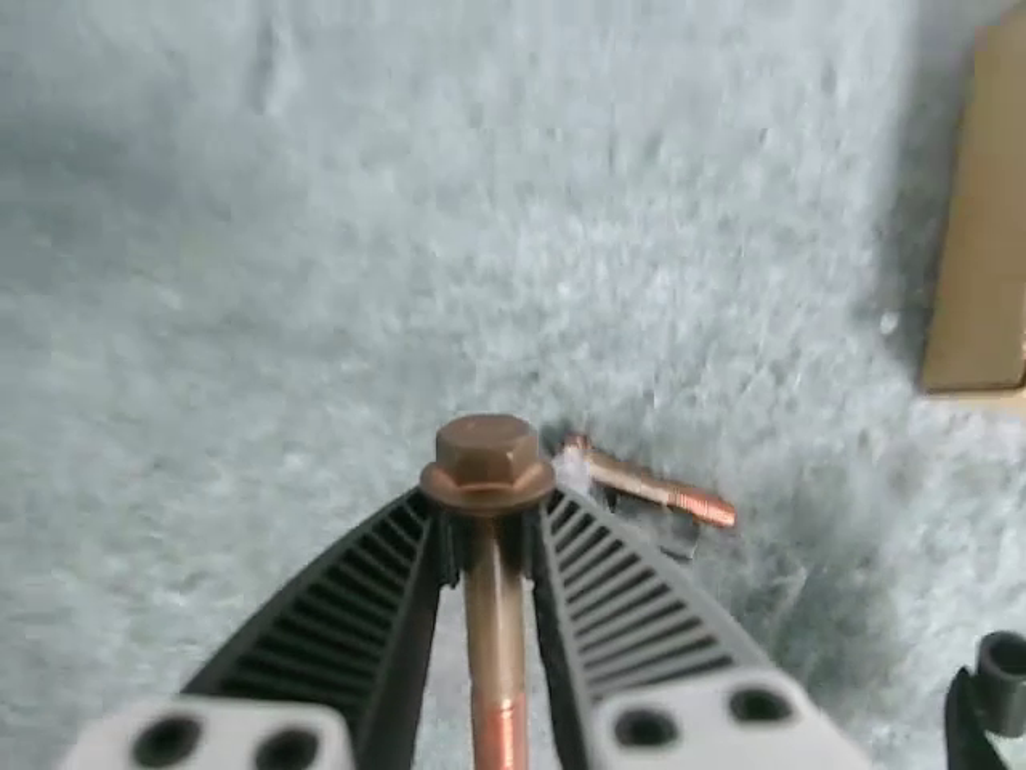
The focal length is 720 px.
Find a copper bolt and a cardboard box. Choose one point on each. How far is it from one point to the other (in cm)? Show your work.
Copper bolt: pixel (611, 472), depth ~ 25.7 cm
Cardboard box: pixel (973, 364), depth ~ 26.8 cm
Gap across the image ~ 14.1 cm
Depth gap = 26.8 - 25.7 = 1.1 cm
Total distance = sqrt(gap across the image**2 + depth gap**2) = sqrt(14.1**2 + 1.1**2) = 14.1 cm
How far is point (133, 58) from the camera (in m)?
0.256
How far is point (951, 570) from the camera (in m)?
0.277
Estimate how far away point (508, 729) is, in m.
0.135
